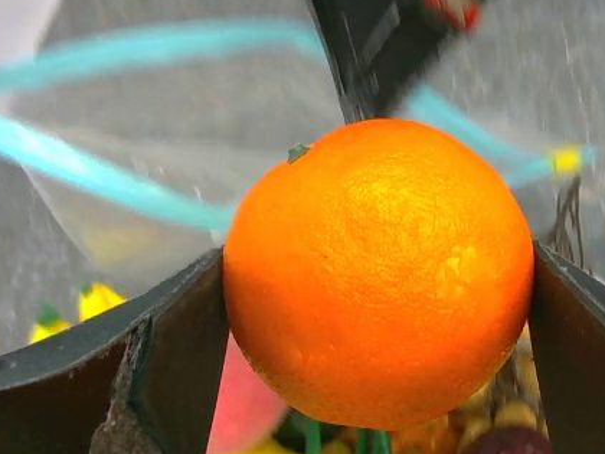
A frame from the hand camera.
What's the depth of the orange near 381,247 in this frame? [cm] Return JSON.

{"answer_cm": 11.5}

Would a 9 centimetres slot accommodate the orange near 381,247 widthwise? Return JSON.

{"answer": true}

